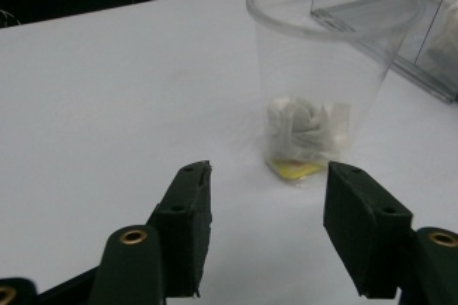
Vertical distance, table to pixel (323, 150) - 0.018m
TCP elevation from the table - 0.053m
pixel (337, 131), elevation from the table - 0.030m
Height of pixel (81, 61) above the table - 0.000m
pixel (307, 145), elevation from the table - 0.020m
